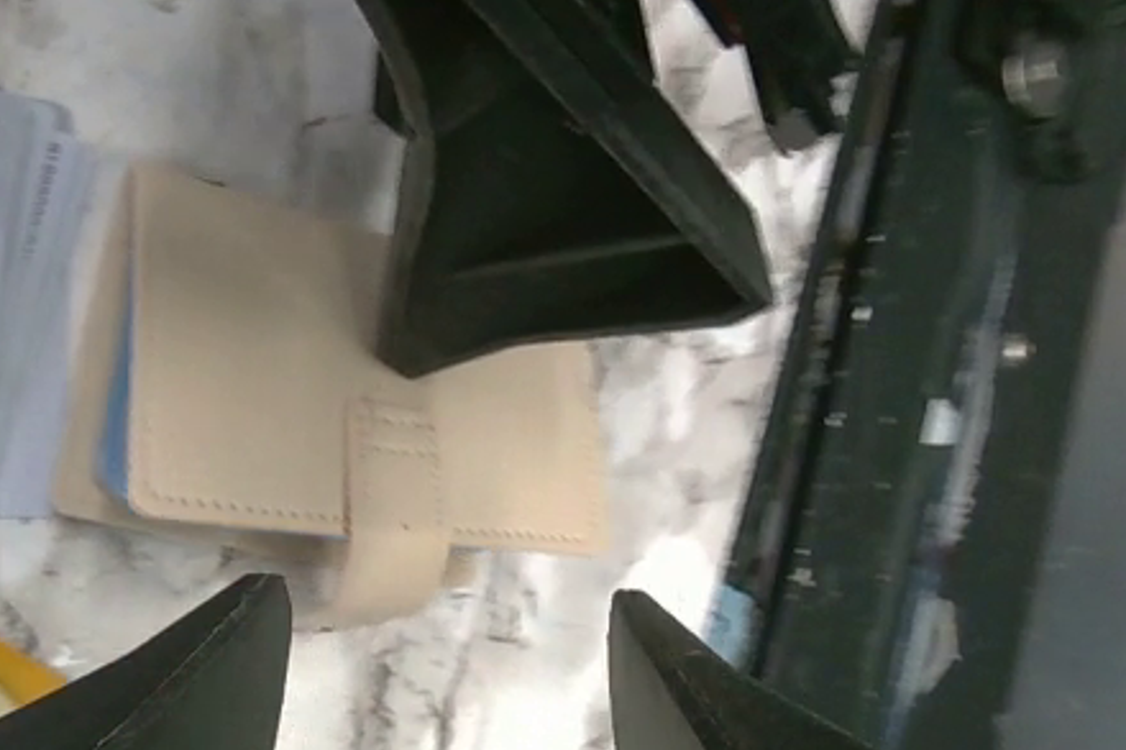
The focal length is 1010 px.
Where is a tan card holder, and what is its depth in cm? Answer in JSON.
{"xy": [267, 415], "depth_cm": 18.9}
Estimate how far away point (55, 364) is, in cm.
20.8
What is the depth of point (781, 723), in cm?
9.2
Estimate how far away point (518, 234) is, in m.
0.164
